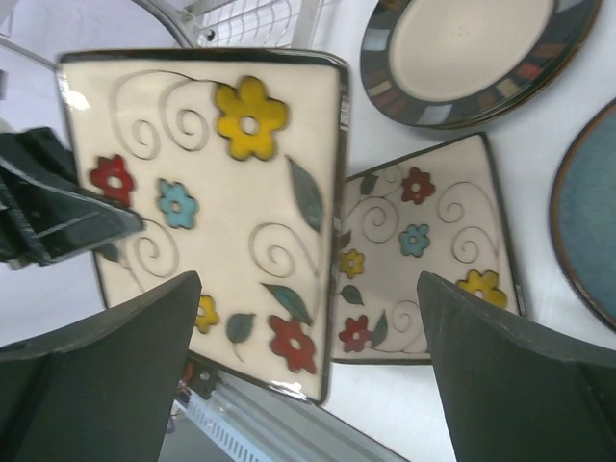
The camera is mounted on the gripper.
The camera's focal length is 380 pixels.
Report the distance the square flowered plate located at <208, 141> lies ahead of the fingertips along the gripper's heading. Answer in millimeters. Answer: 100 mm along the approach axis.
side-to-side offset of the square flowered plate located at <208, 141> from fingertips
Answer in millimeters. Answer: Roughly 58 mm to the left.
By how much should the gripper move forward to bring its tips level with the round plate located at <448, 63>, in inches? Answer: 11.6 in in the pointing direction.
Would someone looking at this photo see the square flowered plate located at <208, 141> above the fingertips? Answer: Yes.
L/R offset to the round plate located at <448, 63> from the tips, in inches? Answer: Should be 5.6 in to the right.
